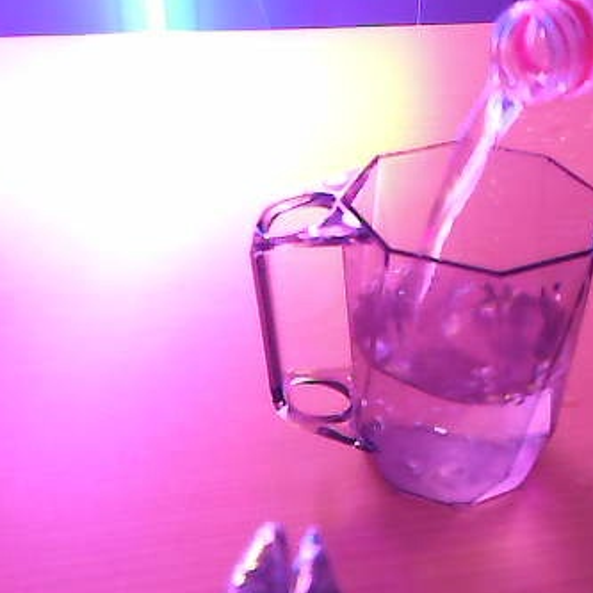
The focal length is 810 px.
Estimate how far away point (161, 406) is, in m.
0.314
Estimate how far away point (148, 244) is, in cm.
41.4
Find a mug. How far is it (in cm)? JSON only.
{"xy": [424, 357], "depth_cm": 23.9}
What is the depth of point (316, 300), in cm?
37.6
